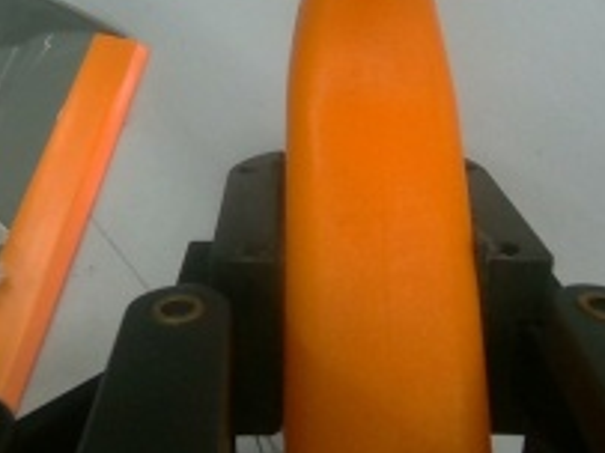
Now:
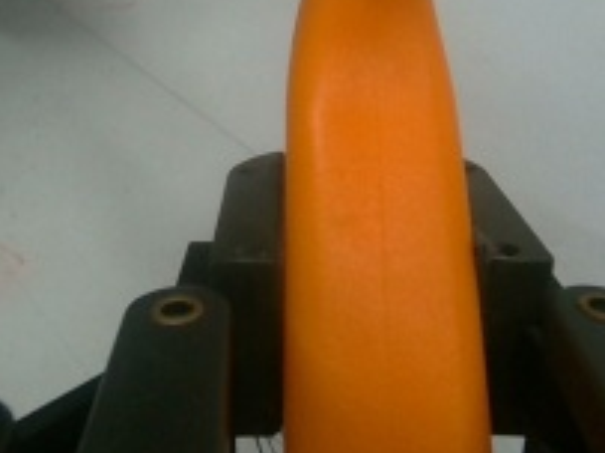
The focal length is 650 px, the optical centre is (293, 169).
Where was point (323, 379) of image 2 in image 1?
moved
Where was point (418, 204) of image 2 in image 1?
moved
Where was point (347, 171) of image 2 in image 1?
moved
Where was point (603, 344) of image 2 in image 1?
on the gripper
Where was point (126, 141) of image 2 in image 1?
hidden
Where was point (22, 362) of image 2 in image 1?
out of view
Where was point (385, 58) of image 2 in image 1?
moved
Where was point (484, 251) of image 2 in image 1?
on the gripper
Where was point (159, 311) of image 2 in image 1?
on the gripper
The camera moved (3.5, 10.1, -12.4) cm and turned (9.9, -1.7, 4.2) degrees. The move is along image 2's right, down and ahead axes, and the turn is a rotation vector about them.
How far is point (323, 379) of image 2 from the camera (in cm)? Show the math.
In image 1: it moved, so can't triangulate
Estimated depth ≈ 7.2 cm
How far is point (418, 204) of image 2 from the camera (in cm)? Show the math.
In image 1: it moved, so can't triangulate
Estimated depth ≈ 8.0 cm
